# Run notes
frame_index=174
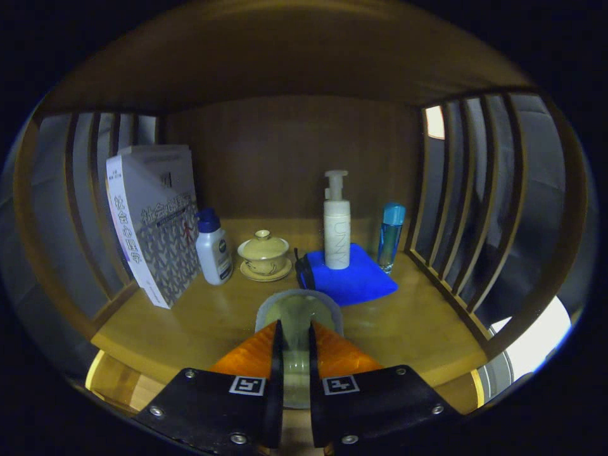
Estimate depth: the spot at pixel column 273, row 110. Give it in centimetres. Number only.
32.2
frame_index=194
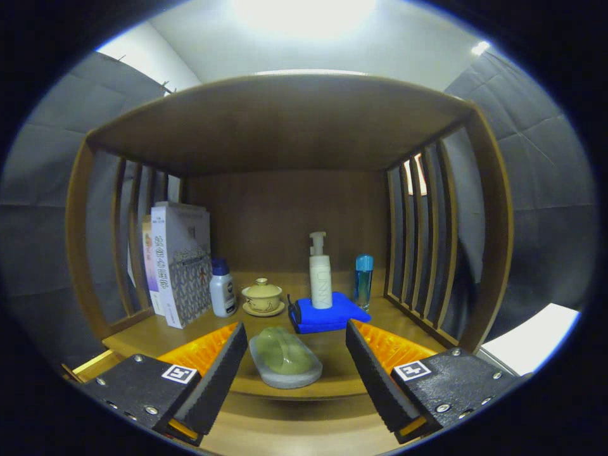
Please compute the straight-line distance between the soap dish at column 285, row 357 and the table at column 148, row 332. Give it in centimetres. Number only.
26.6
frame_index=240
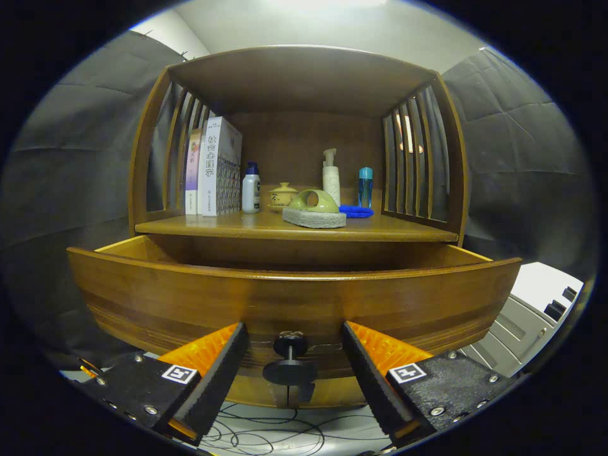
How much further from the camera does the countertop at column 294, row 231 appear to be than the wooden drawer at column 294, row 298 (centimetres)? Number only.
13.1
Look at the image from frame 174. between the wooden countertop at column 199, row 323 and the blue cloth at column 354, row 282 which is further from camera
blue cloth
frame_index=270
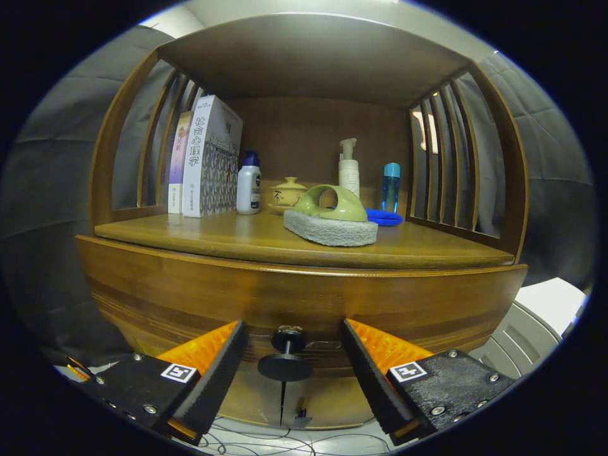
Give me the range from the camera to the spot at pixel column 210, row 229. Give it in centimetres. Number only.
21.5
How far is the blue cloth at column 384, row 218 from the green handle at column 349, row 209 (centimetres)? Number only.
19.0
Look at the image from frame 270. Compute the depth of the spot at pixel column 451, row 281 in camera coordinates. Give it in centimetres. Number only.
14.1
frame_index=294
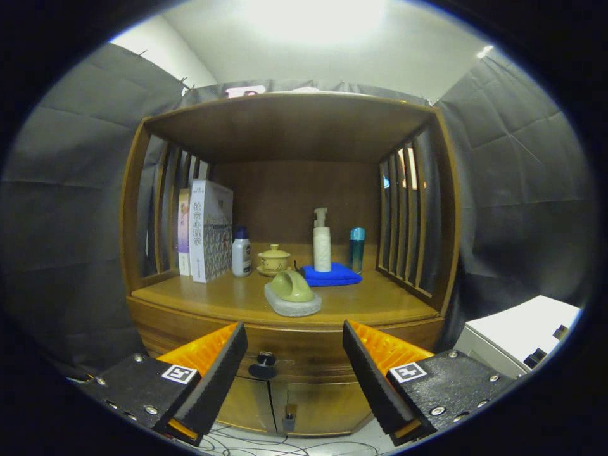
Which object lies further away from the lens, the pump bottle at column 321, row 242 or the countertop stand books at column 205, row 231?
pump bottle
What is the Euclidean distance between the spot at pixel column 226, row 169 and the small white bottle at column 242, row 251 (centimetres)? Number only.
33.0
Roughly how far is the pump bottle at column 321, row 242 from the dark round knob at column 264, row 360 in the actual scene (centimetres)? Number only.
35.5
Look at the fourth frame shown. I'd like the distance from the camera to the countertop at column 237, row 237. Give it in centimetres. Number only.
18.1
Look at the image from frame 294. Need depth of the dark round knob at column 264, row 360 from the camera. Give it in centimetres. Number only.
22.0
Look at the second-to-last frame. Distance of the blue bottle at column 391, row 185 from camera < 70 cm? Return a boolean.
true
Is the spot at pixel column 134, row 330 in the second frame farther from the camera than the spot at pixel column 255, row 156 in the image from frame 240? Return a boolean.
false
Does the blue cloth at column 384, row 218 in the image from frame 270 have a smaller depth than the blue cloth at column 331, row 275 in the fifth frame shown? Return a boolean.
true
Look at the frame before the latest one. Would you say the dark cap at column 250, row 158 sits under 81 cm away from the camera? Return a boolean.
true
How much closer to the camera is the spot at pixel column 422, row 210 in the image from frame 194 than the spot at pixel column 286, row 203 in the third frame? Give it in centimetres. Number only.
16.5
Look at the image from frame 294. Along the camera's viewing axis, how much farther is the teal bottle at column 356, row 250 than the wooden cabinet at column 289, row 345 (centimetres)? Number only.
26.6
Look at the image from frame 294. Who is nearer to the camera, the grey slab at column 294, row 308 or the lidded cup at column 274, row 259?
grey slab
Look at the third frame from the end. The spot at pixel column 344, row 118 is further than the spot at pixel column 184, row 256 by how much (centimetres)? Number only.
17.7
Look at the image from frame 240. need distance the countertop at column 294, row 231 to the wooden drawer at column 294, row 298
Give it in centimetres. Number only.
14.0
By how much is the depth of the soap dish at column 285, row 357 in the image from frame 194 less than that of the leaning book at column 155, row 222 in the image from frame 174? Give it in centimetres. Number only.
4.1
